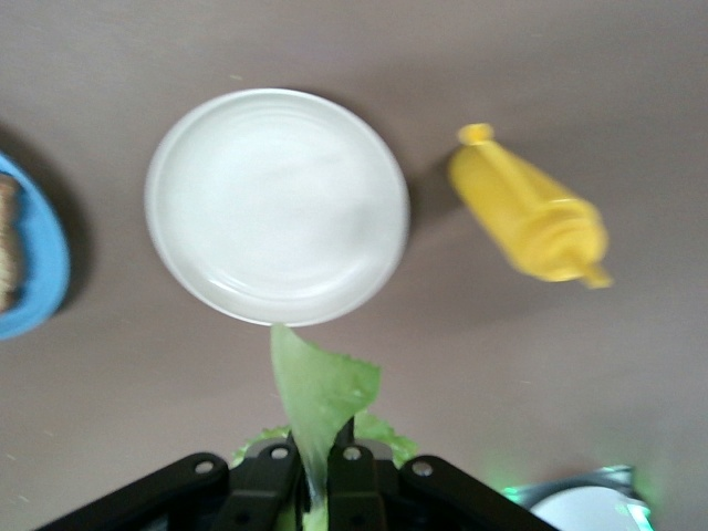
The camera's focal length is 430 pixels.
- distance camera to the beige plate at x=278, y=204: 34.7 cm
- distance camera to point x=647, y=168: 35.5 cm
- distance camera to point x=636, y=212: 37.5 cm
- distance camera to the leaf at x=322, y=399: 14.8 cm
